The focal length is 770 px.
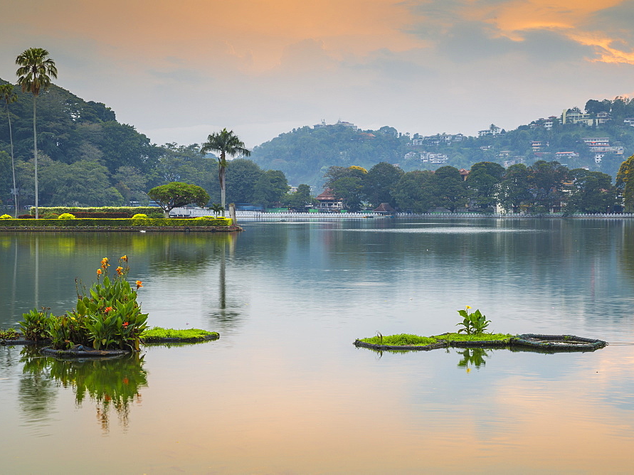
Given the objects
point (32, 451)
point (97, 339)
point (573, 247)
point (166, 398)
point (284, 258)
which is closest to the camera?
point (32, 451)

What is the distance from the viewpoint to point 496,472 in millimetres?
10040

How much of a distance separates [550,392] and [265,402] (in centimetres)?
519

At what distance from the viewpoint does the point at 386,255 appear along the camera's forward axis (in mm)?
50690

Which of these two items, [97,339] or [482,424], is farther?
[97,339]

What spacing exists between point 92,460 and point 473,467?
508 centimetres

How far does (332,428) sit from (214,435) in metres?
1.81

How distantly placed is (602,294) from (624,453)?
20.0m

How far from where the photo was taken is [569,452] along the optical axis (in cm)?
1081

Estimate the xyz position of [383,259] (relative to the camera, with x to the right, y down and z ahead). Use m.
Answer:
(4.05, 1.36, 46.90)

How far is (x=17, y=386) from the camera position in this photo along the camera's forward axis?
1438 centimetres

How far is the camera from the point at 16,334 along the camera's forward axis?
19.0 m

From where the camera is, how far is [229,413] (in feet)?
41.8

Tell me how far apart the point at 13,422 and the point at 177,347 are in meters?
6.69

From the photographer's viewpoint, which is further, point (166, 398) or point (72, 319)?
point (72, 319)

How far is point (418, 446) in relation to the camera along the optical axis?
11004 millimetres

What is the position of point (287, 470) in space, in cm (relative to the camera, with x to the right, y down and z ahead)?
(-38, 303, 1006)

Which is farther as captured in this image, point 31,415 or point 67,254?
point 67,254

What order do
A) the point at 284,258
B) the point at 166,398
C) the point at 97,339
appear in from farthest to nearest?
the point at 284,258, the point at 97,339, the point at 166,398

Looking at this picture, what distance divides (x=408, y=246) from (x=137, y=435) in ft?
168

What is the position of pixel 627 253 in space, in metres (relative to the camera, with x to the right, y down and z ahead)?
(20.87, 1.08, 52.31)

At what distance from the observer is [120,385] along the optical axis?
1455 centimetres

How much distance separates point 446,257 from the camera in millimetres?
48644
